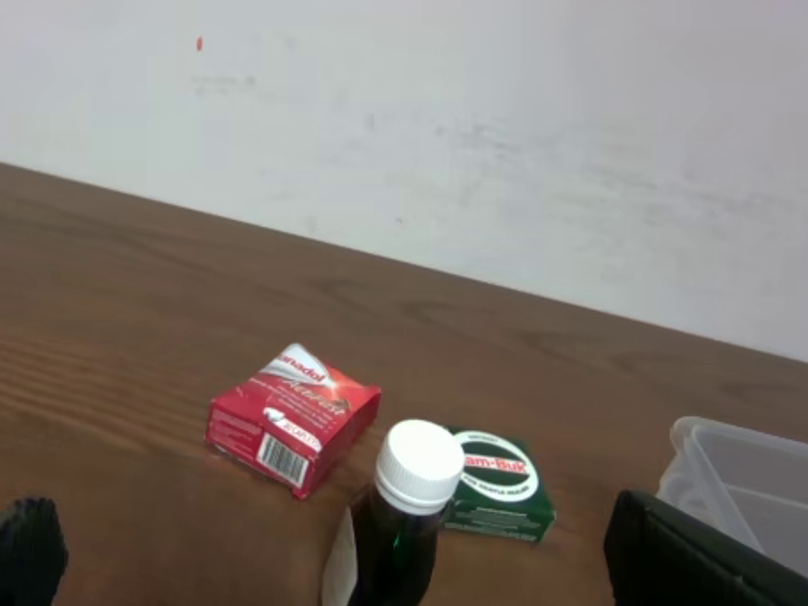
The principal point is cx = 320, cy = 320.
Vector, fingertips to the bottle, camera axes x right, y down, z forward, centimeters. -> [2.3, 5.5, 12.0]
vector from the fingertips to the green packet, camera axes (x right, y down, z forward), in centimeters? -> [9.8, 6.8, 21.9]
